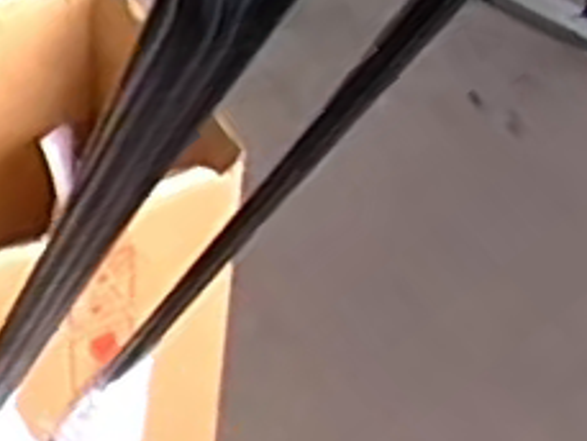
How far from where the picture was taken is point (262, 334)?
1.721 meters

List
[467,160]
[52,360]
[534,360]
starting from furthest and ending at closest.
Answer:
1. [467,160]
2. [534,360]
3. [52,360]

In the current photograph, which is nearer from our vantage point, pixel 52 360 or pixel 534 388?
pixel 52 360

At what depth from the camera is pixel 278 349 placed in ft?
5.666

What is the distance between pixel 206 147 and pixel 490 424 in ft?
2.127

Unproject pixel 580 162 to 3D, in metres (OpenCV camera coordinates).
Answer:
(0.410, -0.083, 2.105)

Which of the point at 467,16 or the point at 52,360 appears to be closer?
the point at 52,360

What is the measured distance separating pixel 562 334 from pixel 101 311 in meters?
0.652

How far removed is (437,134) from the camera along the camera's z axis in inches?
81.43

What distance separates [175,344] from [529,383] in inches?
18.23

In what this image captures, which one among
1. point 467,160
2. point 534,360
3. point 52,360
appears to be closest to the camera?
point 52,360

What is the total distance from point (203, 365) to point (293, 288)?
24.8 cm

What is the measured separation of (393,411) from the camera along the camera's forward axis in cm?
173.7

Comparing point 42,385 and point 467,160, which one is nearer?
point 42,385

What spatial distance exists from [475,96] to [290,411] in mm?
599

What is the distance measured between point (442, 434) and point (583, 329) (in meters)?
0.205

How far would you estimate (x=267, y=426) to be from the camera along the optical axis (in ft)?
5.649

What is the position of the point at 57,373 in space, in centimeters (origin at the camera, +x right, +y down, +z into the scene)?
(-21.1, 13.7, 128.0)

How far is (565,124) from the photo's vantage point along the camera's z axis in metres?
2.117

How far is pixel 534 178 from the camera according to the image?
6.873 ft

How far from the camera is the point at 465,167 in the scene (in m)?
2.088

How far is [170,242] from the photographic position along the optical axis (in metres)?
1.223

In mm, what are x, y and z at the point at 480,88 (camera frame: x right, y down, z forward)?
(268, -190, 2096)
